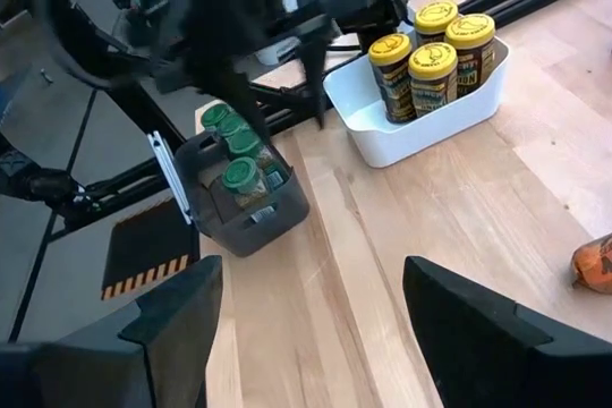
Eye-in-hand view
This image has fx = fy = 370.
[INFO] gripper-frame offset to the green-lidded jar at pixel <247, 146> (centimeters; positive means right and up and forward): -4.7, -3.3, 33.6
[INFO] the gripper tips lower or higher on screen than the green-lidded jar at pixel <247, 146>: lower
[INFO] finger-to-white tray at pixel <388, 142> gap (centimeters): 36.6
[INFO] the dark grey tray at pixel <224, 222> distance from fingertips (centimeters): 33.7
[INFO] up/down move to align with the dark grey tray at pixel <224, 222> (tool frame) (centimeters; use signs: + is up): -11.8
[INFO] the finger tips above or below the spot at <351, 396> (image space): above
